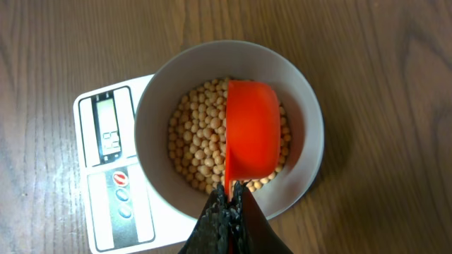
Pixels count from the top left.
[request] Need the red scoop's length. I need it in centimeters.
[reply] I'd guess 5.4 centimeters.
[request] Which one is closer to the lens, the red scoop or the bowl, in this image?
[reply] Pretty sure it's the red scoop.
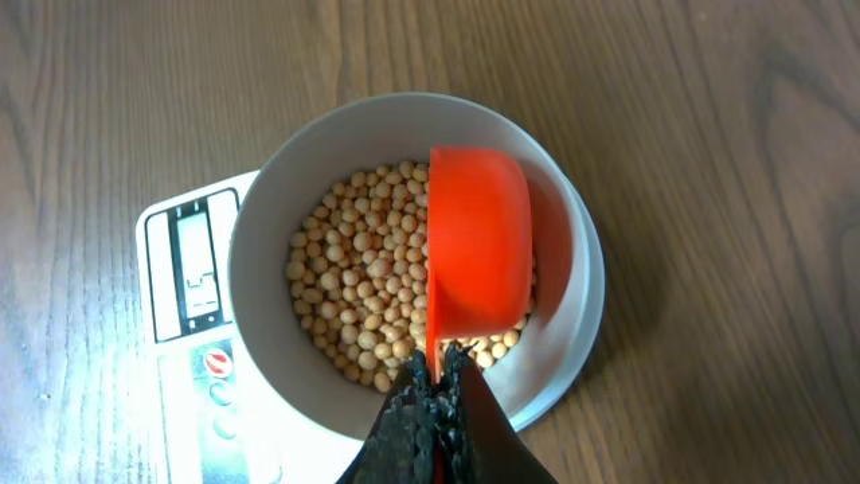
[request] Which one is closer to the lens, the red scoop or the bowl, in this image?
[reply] Pretty sure it's the red scoop.
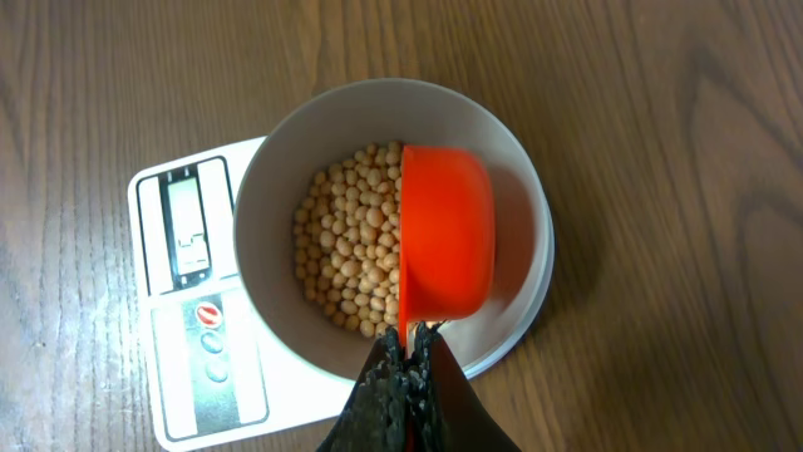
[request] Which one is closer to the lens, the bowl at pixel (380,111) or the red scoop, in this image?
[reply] Pretty sure it's the red scoop.
